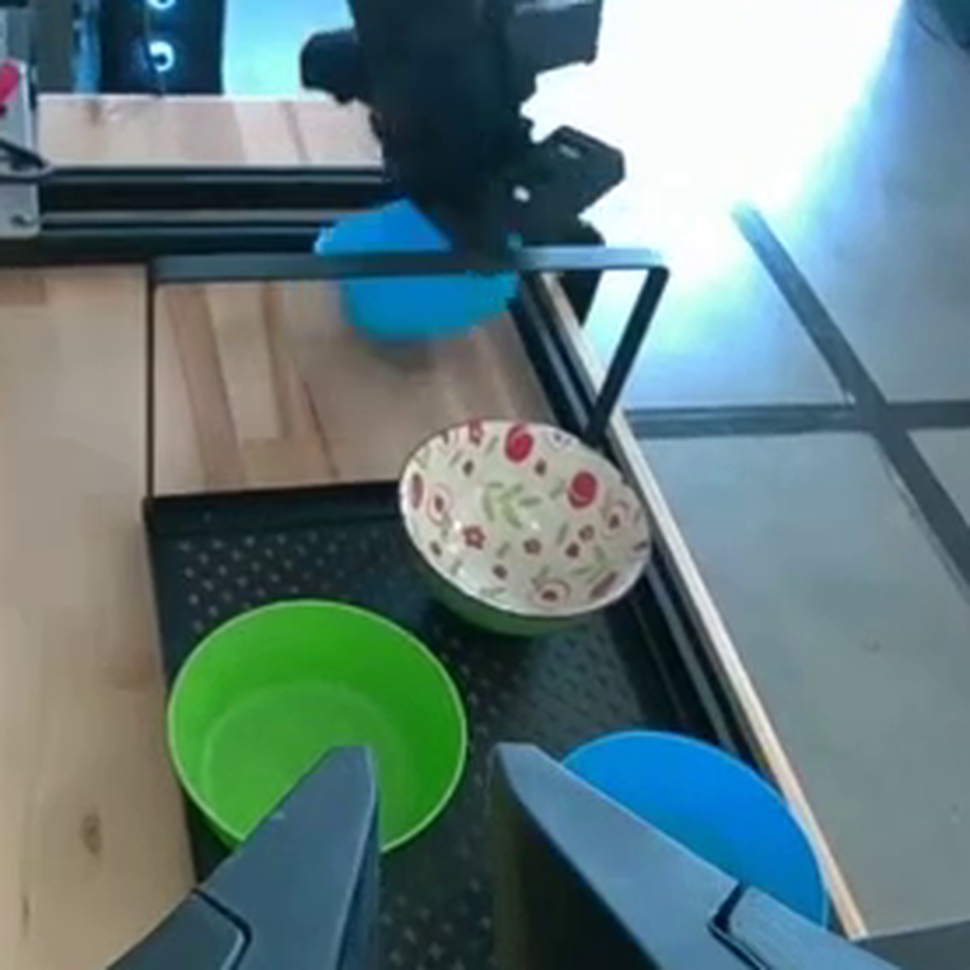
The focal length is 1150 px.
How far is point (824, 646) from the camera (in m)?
1.694
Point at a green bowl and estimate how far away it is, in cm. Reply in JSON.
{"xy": [309, 677], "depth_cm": 49.8}
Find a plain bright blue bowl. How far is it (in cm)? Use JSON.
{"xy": [670, 775], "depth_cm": 45.7}
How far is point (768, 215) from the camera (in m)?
2.431
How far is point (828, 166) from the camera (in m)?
2.601
